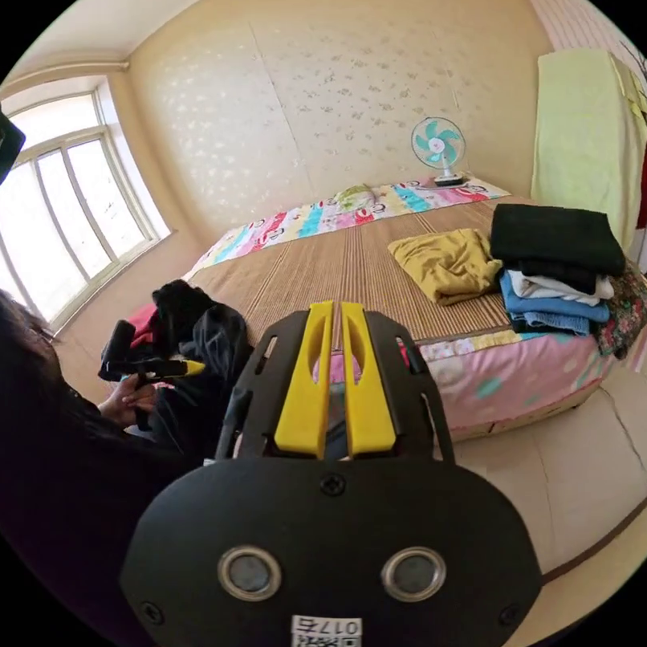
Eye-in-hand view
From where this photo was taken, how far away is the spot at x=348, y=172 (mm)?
Depth: 1578 mm.

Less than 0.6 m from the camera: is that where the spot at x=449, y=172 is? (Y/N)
N

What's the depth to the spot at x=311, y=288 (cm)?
Looks like 77.0 cm.

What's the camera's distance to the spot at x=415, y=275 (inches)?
Close to 21.9 in.

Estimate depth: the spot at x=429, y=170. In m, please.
Around 1.432 m.

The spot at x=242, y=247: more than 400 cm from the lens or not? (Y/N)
N

